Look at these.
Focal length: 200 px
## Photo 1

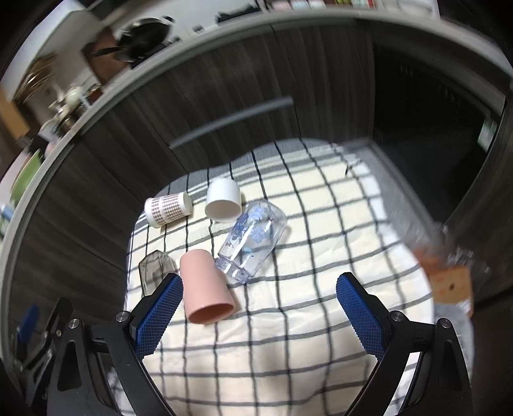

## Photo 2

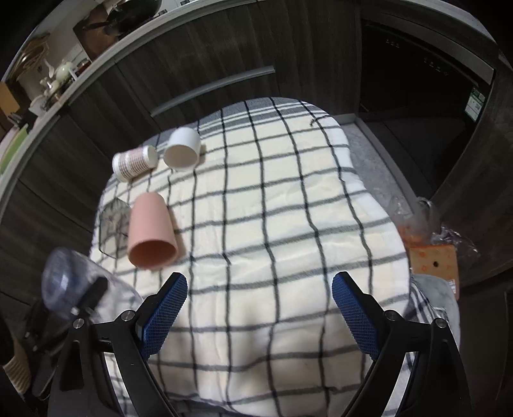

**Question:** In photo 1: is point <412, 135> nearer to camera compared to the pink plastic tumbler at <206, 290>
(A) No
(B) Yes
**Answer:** (A)

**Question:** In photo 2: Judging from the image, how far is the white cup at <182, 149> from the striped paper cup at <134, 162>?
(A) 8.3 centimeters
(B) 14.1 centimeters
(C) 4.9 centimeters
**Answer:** (B)

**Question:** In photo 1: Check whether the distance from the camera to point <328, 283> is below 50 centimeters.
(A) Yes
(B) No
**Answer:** (A)

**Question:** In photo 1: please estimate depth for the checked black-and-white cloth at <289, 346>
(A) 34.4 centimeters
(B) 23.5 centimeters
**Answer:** (B)

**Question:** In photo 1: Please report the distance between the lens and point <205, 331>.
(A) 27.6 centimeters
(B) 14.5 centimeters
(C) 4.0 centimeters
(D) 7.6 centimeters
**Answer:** (A)

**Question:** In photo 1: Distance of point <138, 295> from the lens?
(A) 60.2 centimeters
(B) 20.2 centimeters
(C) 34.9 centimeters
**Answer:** (C)

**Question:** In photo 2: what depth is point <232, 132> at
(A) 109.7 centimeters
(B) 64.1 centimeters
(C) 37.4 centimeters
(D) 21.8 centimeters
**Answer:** (C)

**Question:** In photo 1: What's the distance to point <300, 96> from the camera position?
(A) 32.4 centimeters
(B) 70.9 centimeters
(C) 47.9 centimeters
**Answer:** (B)

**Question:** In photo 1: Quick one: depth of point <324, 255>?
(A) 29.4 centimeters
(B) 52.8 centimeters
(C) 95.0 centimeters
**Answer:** (A)

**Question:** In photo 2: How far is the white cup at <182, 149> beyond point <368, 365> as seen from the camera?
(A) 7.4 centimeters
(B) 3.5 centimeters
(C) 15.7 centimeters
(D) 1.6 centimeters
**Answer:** (C)

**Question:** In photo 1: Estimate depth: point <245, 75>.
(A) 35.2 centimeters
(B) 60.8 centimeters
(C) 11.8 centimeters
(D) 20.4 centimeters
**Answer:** (B)

